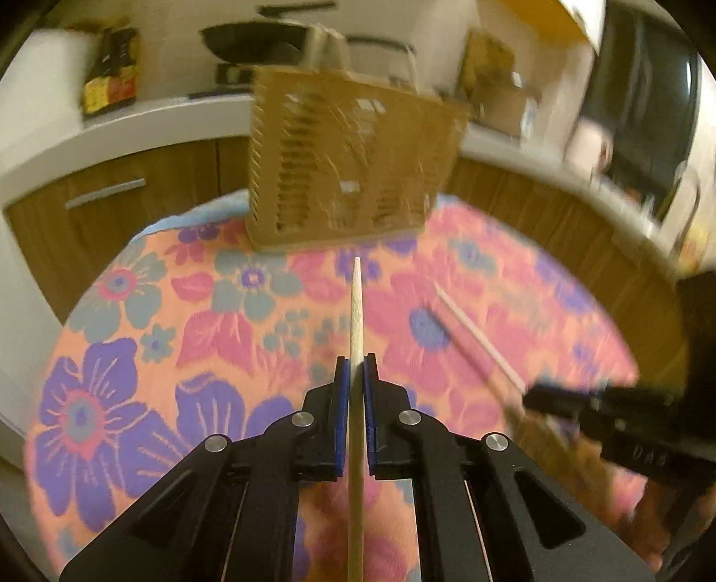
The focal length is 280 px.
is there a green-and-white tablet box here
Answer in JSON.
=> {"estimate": false}
What is the true 3D distance from point column 284, row 369 to point column 384, row 138, in m? Roughly is fine. Answer in JSON.
=> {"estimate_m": 0.17}
Locate a tan slotted utensil basket with one point. Answer in JSON.
=> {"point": [349, 159]}
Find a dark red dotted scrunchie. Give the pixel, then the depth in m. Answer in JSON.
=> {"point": null, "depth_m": null}
What is the distance between the camera and point column 257, row 268, in m? Roughly is fine. Answer in JSON.
=> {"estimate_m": 0.20}
Which is further into the scene, point column 121, row 318 or the white counter at column 145, row 127? Answer in JSON.
=> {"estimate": "white counter at column 145, row 127"}
